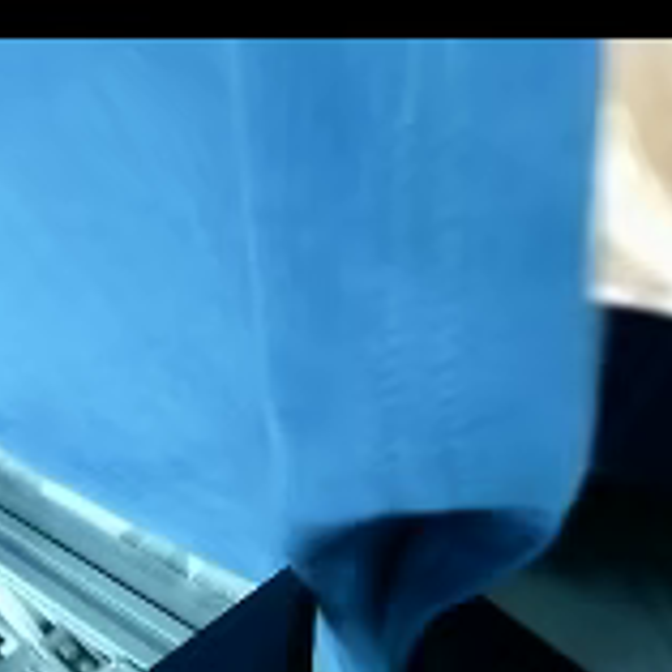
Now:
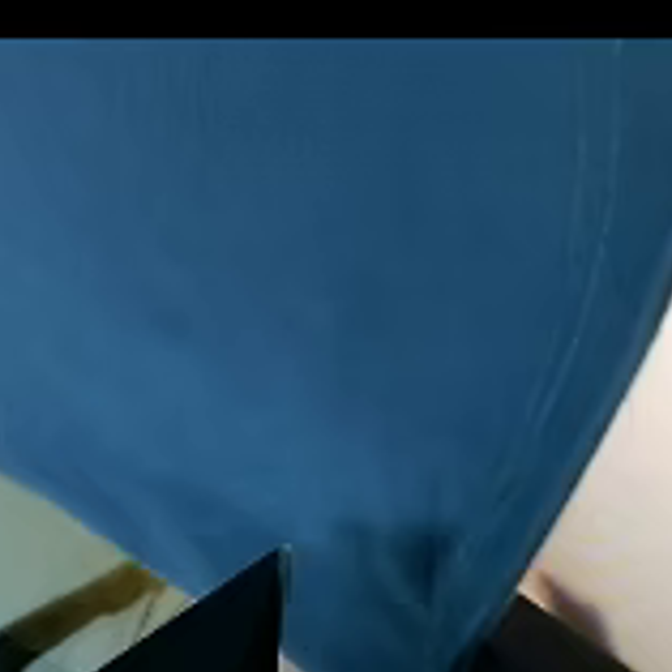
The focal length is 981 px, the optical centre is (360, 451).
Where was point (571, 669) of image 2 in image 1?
on the gripper
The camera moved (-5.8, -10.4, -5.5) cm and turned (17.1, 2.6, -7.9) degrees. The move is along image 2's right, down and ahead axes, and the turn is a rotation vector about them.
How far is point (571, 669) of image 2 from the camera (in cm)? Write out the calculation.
Match in image 1: it moves with the camera, so can't triangulate
Depth ≈ 14.3 cm
